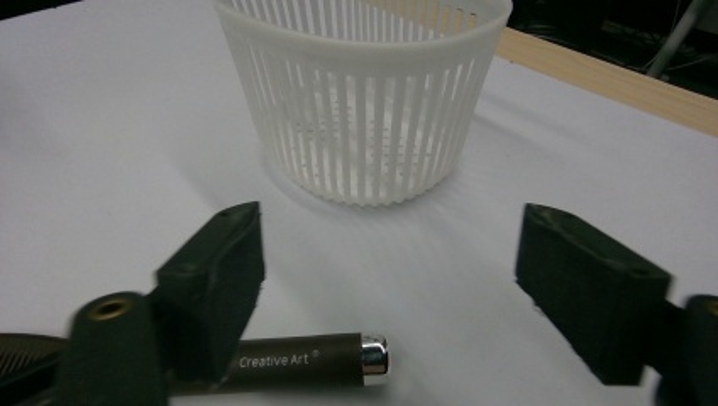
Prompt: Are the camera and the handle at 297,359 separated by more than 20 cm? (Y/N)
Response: N

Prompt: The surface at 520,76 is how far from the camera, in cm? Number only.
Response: 28.4

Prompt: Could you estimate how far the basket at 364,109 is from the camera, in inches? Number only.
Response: 5.8

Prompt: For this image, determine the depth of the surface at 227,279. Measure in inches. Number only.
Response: 2.9

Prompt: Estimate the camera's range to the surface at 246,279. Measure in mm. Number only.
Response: 83

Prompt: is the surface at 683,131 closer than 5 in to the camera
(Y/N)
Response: N

